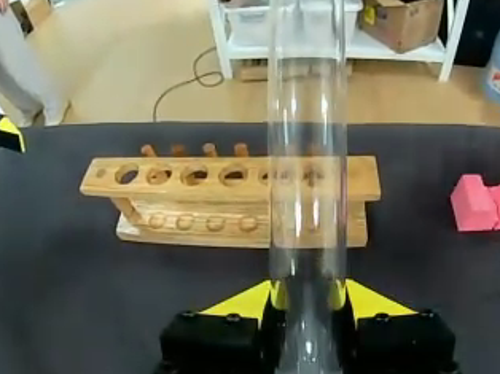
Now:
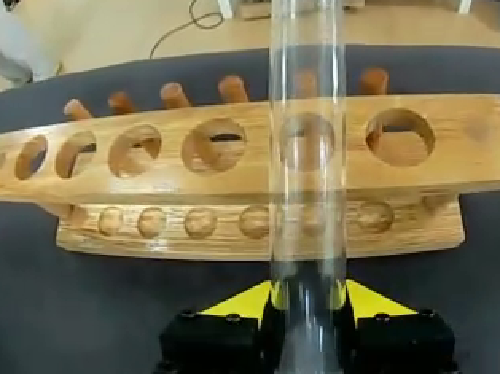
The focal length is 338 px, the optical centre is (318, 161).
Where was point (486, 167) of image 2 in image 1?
[354, 189]
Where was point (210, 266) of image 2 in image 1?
[219, 250]
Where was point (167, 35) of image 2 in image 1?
[171, 89]
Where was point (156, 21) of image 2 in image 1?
[162, 74]
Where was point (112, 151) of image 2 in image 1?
[181, 174]
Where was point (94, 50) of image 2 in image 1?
[102, 93]
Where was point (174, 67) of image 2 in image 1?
[198, 129]
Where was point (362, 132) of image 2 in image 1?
[298, 173]
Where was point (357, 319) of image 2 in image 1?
on the gripper
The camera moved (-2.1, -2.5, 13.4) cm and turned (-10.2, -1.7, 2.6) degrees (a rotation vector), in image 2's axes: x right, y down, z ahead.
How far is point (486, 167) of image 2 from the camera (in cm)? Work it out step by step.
In image 1: (354, 189)
Lens distortion: too large to triangulate
Estimated depth ≈ 9.6 cm
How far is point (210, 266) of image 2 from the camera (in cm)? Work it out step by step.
In image 1: (219, 250)
Lens distortion: too large to triangulate
Estimated depth ≈ 17.0 cm
